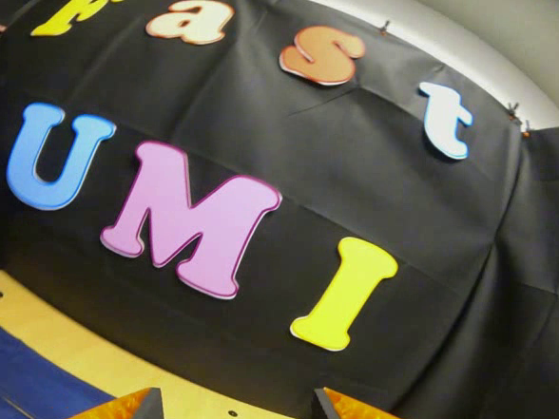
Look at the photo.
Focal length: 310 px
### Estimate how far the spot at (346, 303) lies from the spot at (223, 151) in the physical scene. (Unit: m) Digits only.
0.506

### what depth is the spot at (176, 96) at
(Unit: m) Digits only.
0.709

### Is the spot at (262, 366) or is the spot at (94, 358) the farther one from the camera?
spot at (262, 366)

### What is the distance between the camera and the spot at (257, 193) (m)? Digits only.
0.694

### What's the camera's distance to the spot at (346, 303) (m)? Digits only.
0.688

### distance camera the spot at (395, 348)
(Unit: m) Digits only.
0.695

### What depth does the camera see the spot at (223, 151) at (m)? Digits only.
0.706

